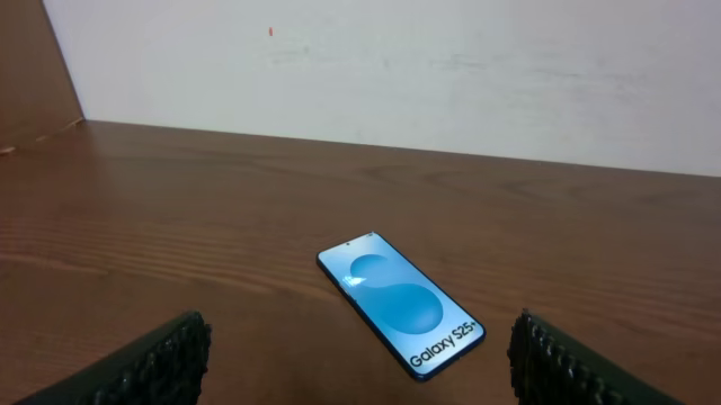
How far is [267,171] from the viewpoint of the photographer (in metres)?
0.515

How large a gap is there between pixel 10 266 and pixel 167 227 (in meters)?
0.130

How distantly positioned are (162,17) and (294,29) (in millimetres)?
200

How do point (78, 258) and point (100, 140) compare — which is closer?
point (78, 258)

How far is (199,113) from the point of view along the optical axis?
61.1cm

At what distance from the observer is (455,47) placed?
52.5 centimetres

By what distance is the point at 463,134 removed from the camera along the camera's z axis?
1.936 ft

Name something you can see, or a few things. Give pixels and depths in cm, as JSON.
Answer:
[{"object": "white wall", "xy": [451, 68], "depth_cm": 54.0}]

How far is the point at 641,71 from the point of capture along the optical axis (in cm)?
51.9

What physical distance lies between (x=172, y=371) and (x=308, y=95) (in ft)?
1.788

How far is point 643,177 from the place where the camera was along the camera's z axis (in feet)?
1.885

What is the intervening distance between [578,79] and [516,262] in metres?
0.329

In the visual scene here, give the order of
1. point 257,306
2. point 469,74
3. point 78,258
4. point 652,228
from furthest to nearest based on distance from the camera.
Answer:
point 469,74 > point 652,228 > point 78,258 > point 257,306

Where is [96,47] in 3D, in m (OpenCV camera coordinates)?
(-0.422, -0.246, 0.572)

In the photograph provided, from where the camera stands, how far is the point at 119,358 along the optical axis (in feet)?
0.216

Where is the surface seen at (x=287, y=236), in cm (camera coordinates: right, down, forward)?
(-8.1, 3.6, 39.2)

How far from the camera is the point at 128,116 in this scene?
627mm

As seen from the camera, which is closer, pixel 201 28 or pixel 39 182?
pixel 39 182
